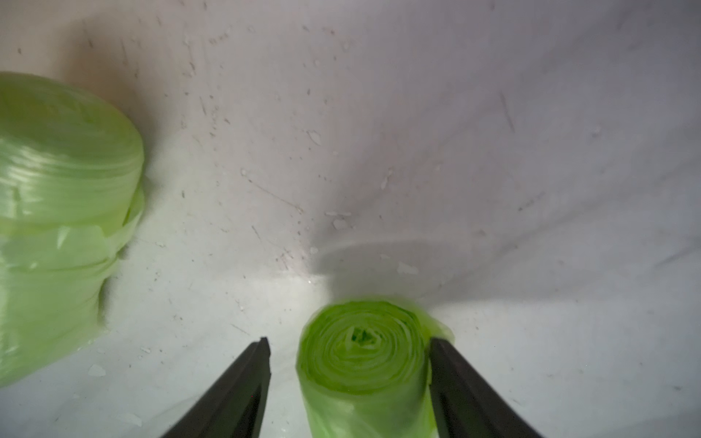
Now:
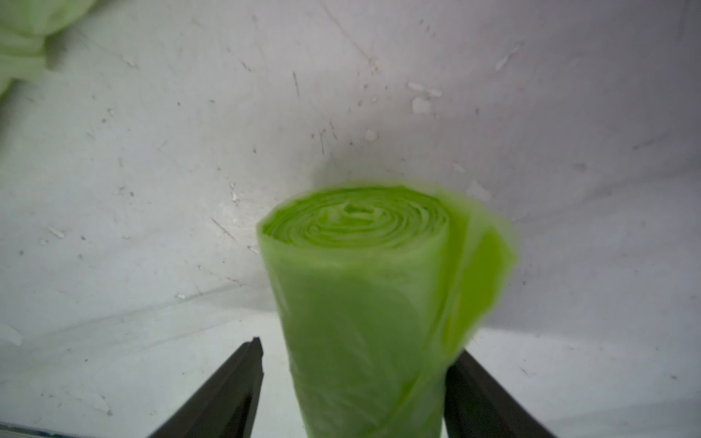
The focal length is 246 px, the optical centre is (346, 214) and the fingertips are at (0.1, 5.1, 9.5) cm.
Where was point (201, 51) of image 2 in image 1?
[196, 228]
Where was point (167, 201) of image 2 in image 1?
[202, 318]
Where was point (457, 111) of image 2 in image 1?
[367, 221]
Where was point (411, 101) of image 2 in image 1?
[332, 223]
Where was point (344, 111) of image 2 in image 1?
[291, 240]
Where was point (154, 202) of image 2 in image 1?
[195, 321]
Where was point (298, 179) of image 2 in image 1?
[277, 287]
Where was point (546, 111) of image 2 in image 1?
[432, 204]
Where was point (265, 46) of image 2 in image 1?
[231, 216]
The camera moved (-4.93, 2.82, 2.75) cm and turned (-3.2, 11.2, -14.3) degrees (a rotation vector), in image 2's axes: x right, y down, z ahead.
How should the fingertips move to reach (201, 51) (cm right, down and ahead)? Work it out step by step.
In image 1: (196, 228)
Lens distortion: small, but non-square pixels can throw off triangulation
Depth by eye ≈ 7.9 cm
Right of the camera ≈ -4.7 cm
Down from the camera ≈ -4.9 cm
Offset = (right, down, depth) − fingertips = (-4.7, -4.9, 7.9) − (0.1, 5.1, 9.5) = (-4.8, -10.0, -1.6) cm
Would closing now pinch that exact spot? no
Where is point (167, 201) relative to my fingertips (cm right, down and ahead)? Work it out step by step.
In image 1: (202, 318)
Lens distortion: small, but non-square pixels can throw off triangulation
Depth by eye ≈ 9.8 cm
Right of the camera = (x − centre x) × depth ÷ focal length = (167 − 346) × 9.8 ÷ 246 = -7.1 cm
Down from the camera = (y − centre y) × depth ÷ focal length = (201 − 214) × 9.8 ÷ 246 = -0.5 cm
Offset = (right, down, depth) − fingertips = (-7.1, -0.5, 9.8) − (0.1, 5.1, 9.5) = (-7.2, -5.6, 0.3) cm
Would closing now pinch that exact spot? no
